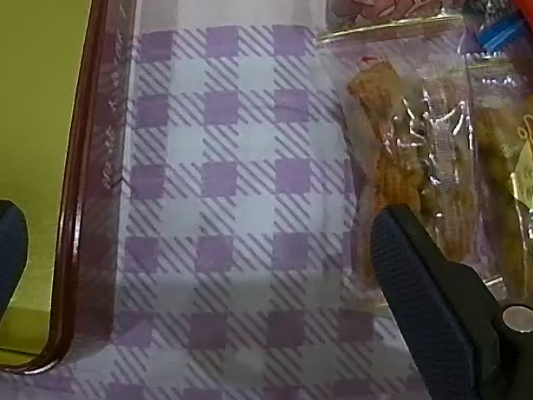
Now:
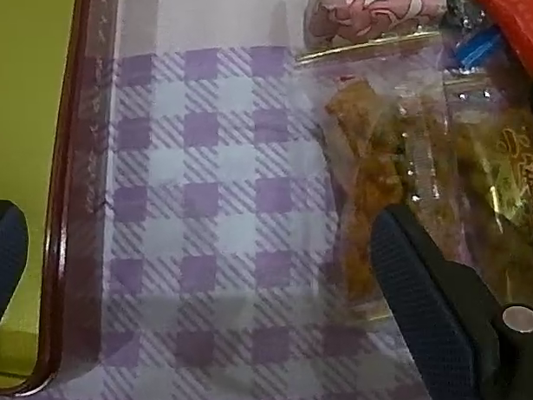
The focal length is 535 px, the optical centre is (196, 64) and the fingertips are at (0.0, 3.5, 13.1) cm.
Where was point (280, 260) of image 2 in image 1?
[297, 242]
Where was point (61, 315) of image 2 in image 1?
[73, 295]
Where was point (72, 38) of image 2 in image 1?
[94, 10]
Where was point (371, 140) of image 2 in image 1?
[394, 123]
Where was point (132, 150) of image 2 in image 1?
[150, 127]
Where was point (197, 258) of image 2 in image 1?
[213, 238]
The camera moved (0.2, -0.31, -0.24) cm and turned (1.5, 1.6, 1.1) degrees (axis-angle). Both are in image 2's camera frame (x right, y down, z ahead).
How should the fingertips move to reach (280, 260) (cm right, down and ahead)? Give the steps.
In image 1: (297, 242)
Lens distortion: too large to triangulate
Depth ≈ 17.2 cm
Right of the camera ≈ 2.9 cm
Down from the camera ≈ 6.7 cm
From the fingertips = (right, down, depth) - fingertips = (2.9, 6.7, 17.2) - (0.0, 3.5, 13.1) = (2.9, 3.2, 4.1) cm
Would closing now pinch that exact spot? no
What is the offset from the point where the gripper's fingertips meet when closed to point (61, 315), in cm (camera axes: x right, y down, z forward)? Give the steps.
In image 1: (73, 295)
Lens distortion: too large to triangulate
Depth ≈ 13.4 cm
Right of the camera ≈ -3.8 cm
Down from the camera ≈ 7.0 cm
From the fingertips = (right, down, depth) - fingertips = (-3.8, 7.0, 13.4) - (0.0, 3.5, 13.1) = (-3.8, 3.5, 0.3) cm
Would closing now pinch that exact spot? no
